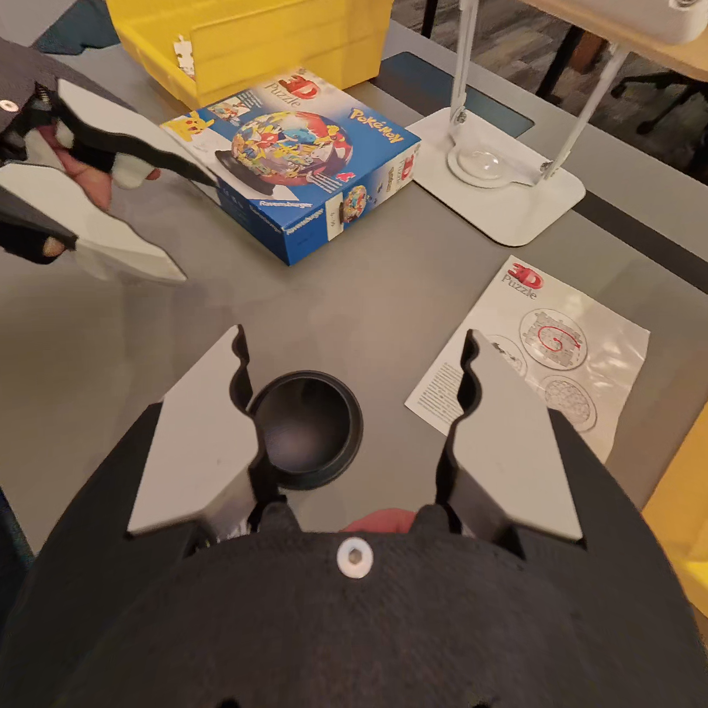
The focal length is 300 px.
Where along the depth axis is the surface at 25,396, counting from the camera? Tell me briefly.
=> Close to 230 mm.
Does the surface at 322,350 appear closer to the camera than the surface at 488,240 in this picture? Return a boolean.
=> True
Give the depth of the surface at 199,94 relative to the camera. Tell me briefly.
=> Roughly 314 mm from the viewpoint.
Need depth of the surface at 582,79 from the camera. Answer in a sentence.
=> Its depth is about 1880 mm.
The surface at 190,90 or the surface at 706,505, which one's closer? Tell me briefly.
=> The surface at 706,505, it seems.
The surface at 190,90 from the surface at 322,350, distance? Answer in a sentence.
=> They're about 321 mm apart.
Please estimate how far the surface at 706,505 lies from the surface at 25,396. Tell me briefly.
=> roughly 482 mm
